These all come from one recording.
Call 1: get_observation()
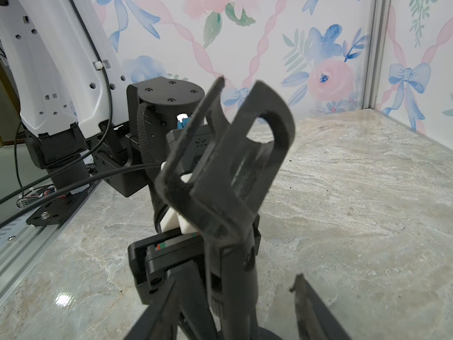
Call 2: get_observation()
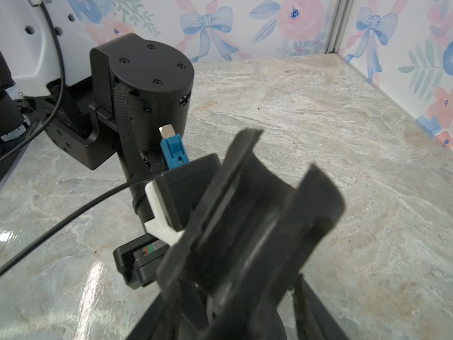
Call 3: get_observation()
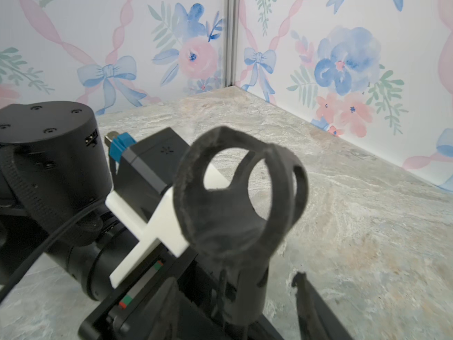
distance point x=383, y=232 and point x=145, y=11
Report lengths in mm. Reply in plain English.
About 685 mm, straight-line.

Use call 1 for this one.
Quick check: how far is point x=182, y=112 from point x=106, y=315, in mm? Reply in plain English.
roughly 230 mm

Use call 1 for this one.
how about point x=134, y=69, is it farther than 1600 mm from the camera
nope

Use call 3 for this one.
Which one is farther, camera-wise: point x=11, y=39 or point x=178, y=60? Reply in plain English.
Looks like point x=178, y=60.

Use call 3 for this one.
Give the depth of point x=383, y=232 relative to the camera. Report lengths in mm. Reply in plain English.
It's 333 mm away.

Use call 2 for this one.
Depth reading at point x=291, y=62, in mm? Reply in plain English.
I'd estimate 611 mm.

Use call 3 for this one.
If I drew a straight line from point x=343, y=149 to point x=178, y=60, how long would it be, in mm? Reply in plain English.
~526 mm

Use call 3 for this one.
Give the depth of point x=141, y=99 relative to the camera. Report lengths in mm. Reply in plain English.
I'd say 689 mm.

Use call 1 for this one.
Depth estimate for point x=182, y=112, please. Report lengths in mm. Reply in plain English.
The camera is 184 mm from point x=182, y=112.

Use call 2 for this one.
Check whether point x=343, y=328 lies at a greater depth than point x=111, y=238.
nope

